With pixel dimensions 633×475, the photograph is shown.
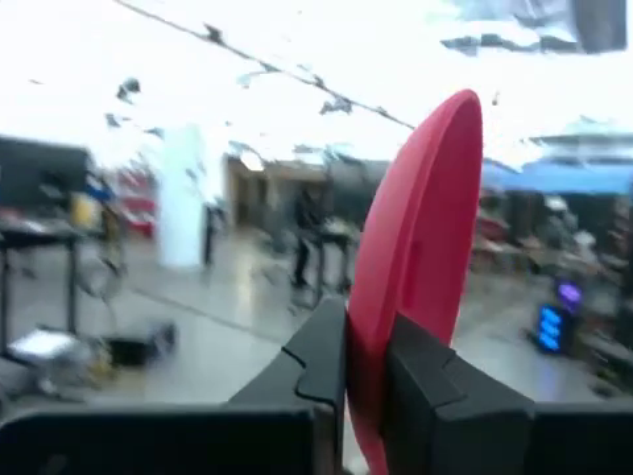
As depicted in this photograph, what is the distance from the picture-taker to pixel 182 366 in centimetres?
286.1

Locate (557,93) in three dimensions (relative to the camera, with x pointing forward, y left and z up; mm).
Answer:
(4536, -2574, 1545)

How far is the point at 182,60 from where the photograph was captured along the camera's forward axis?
4.883m

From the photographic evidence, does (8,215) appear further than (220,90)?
No

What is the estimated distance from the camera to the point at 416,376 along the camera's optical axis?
68mm

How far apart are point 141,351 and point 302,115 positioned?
332.9 centimetres

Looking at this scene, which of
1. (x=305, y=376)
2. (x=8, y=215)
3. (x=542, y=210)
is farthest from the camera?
(x=542, y=210)

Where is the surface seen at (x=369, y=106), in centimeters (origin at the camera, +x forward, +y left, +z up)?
(500.6, -62.5, 153.7)

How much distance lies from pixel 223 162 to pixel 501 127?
10.714ft

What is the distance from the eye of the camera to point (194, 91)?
5.017 metres

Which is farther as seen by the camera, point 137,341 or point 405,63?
point 405,63

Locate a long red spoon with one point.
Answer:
(420,238)

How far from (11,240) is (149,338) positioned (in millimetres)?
1045

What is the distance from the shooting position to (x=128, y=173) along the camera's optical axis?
4919mm

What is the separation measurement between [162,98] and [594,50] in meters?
4.673

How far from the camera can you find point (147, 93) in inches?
189.64

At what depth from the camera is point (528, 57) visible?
14.866ft

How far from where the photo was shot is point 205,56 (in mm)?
4903
